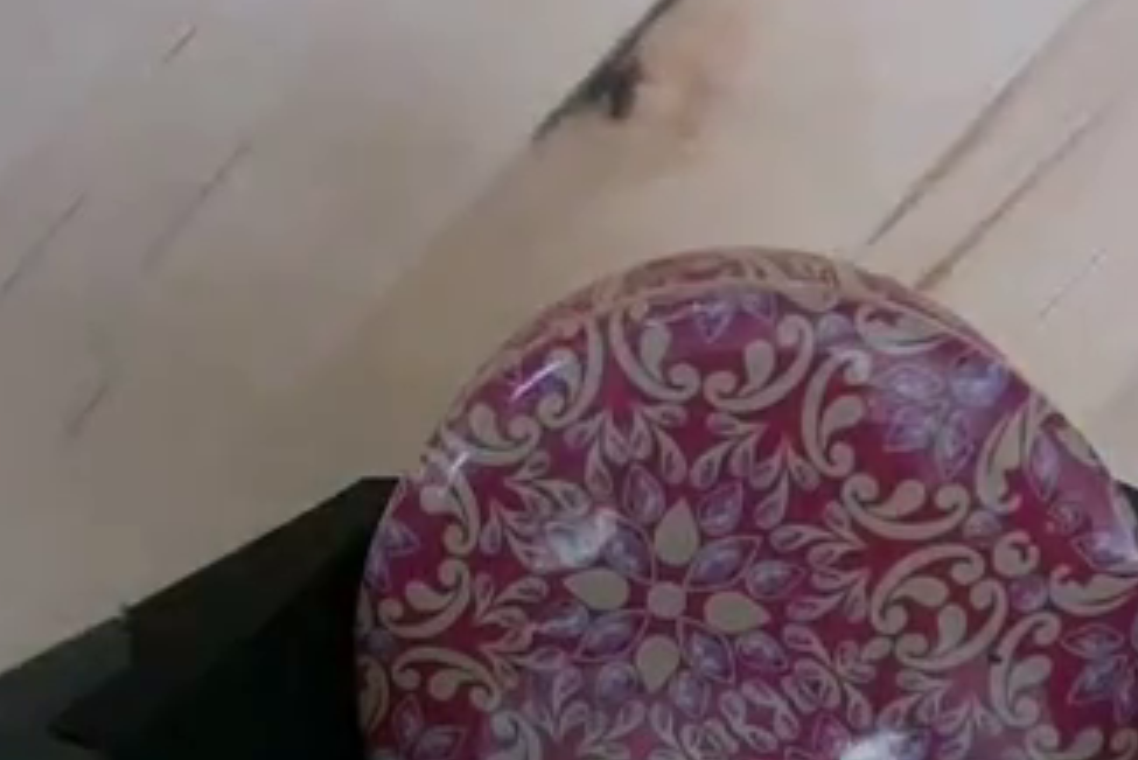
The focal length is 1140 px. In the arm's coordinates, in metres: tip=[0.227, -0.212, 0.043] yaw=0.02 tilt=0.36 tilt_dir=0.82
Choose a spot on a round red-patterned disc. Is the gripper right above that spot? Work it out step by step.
Round red-patterned disc: at (765, 628)
Going straight down, the gripper lands at: (703, 522)
Offset right in the image ≈ -0.007 m (as if seen from straight overhead; perspective puts the point's pixel right of the landing spot)
Offset up in the image ≈ 0.001 m
Image right, in the arm's axes = (cos(yaw), sin(yaw)) = (cos(0.02), sin(0.02)) = (1.000, 0.020)
Image up, in the arm's axes = (-sin(yaw), cos(yaw)) = (-0.020, 1.000)
Move = offset right · image right + offset up · image up = -0.007 · (1.000, 0.020) + 0.001 · (-0.020, 1.000) = (-0.007, 0.001) m
New position = tip + move = (0.227, -0.212) + (-0.007, 0.001) = (0.220, -0.211) m
Distance to move = √((-0.007)² + 0.001²) = 0.007 m
Lined up (within 0.02 m)? 0.007 < 0.02, so yes
